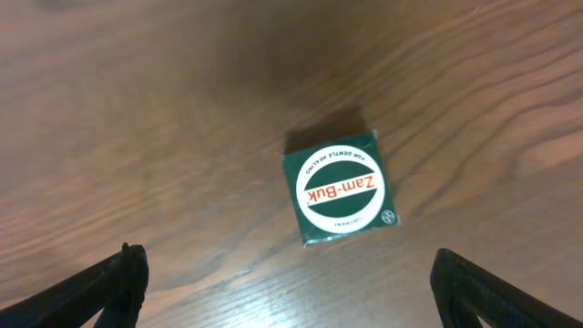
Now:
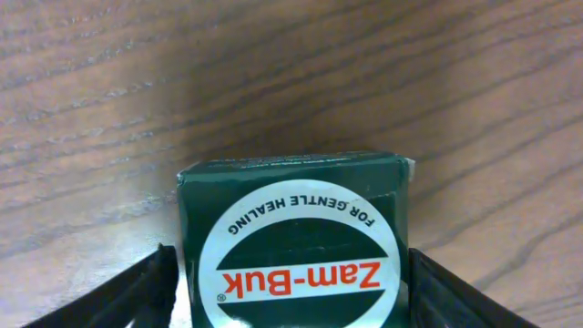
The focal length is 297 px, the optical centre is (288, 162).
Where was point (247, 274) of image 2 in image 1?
[317, 190]
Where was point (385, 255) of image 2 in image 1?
[373, 171]
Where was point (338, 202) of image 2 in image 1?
[347, 152]
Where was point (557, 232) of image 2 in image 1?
[473, 156]
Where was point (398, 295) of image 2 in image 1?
[384, 189]
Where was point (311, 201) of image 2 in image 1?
[337, 154]
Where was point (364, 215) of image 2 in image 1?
[360, 156]
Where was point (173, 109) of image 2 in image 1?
[267, 135]
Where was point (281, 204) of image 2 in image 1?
[325, 157]
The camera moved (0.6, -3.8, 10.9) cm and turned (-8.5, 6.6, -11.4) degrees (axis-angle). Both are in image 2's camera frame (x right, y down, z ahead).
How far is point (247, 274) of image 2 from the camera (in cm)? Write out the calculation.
Same point in image 1: (317, 190)
Lens distortion: small
Corrected for the turn = (317, 190) rotated by (8.5, -6.6, 11.4) degrees = (281, 148)
Parallax in y = 148 − 274 = -126 px
Pixels from centre = 148 − 162 = -14 px
Depth = (focal length × move down − pixels from centre × move ahead) / parallax = (297 × (-3.8) − (-14) × 10.9) / (-126) = (-1128.6 − (-152.6)) / (-126) = -976 / (-126) = 7.7 cm
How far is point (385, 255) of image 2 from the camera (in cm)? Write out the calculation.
Same point in image 1: (373, 171)
Lens distortion: small
Corrected for the turn = (373, 171) rotated by (8.5, -6.6, 11.4) degrees = (338, 140)
Parallax in y = 140 − 255 = -115 px
Pixels from centre = 140 − 162 = -22 px
Depth = (focal length × move down − pixels from centre × move ahead) / parallax = (297 × (-3.8) − (-22) × 10.9) / (-115) = (-1128.6 − (-239.8)) / (-115) = -888.8 / (-115) = 7.7 cm
